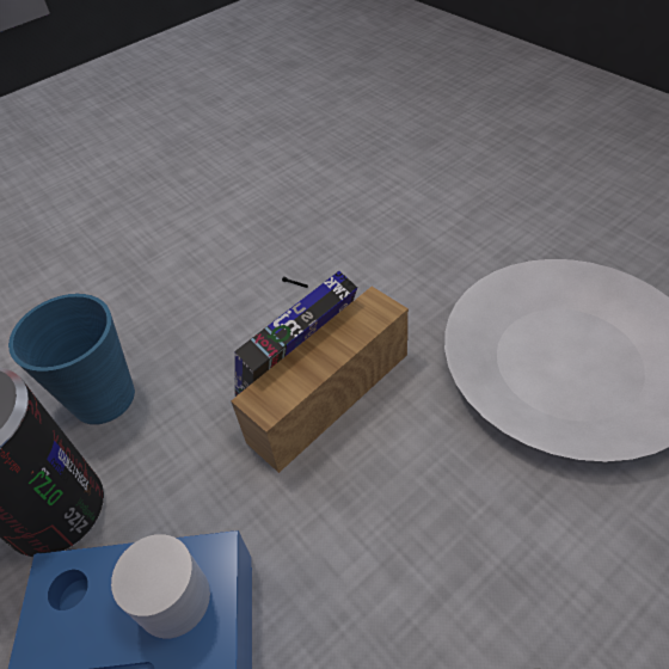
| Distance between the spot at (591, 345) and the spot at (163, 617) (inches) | 13.7 inches |
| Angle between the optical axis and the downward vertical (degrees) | 40 deg |
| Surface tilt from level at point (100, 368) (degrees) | 83 deg |
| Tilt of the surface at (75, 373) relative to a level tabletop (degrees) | 83 deg |
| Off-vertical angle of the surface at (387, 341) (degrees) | 0 deg |
